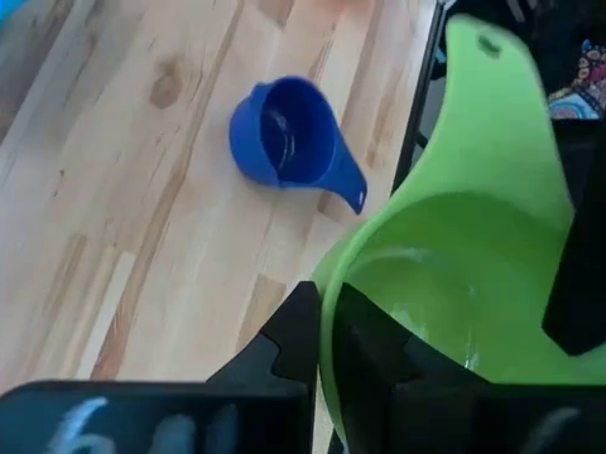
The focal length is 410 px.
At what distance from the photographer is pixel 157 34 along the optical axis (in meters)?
0.261

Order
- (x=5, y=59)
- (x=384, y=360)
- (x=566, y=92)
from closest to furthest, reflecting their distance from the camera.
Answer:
(x=384, y=360) < (x=5, y=59) < (x=566, y=92)

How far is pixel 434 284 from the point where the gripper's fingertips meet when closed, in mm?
50

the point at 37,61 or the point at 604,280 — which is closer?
the point at 604,280

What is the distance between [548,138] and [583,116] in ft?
8.066

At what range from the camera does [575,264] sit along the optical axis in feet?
0.348

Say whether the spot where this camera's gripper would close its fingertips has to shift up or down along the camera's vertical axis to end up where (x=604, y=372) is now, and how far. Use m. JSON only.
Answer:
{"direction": "down", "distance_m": 0.019}

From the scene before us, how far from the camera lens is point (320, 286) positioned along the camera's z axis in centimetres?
10.0

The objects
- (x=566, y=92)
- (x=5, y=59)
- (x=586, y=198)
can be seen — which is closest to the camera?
(x=586, y=198)

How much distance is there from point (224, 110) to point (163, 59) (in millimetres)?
53

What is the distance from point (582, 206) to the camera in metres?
0.101

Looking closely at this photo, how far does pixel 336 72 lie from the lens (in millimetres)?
379

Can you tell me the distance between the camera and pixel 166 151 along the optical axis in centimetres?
26.5

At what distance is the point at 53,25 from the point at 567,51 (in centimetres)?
72.7

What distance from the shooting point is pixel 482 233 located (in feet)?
0.425

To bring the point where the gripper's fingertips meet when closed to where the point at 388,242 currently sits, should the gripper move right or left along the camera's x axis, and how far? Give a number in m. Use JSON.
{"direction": "right", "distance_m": 0.021}

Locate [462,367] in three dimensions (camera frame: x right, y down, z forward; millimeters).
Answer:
(25, 22, 65)

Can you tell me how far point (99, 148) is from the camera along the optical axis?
0.237 meters

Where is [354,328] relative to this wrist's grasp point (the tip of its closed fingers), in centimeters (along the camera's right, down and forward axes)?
(0.3, -0.1, -3.1)

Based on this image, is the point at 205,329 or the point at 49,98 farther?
the point at 205,329

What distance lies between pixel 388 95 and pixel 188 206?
0.260 metres

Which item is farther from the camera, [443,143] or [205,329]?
[205,329]

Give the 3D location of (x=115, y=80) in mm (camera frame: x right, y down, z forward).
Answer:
(-113, -89, 243)

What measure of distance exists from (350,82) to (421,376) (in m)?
0.368

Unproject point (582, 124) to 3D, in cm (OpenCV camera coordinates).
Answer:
(142.3, -52.4, 211.6)

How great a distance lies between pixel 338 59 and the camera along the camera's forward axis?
380 mm

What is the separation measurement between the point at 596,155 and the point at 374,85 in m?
0.343
